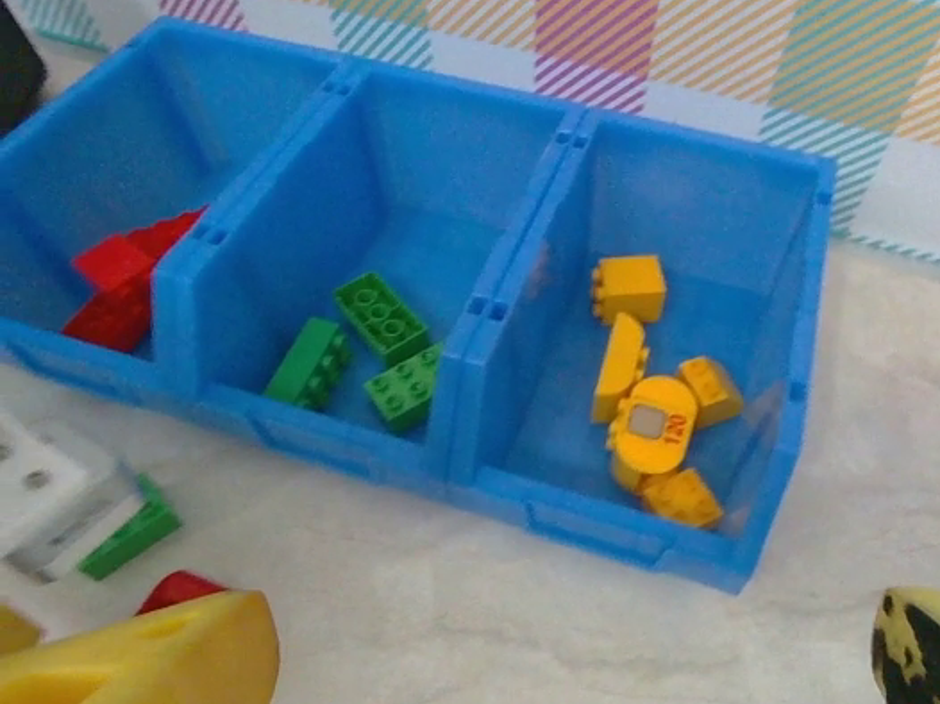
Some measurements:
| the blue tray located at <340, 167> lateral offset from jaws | 0.14 m left |
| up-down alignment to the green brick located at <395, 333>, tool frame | 0.11 m down |
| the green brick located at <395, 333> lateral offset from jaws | 0.11 m left |
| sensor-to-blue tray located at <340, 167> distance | 0.44 m |
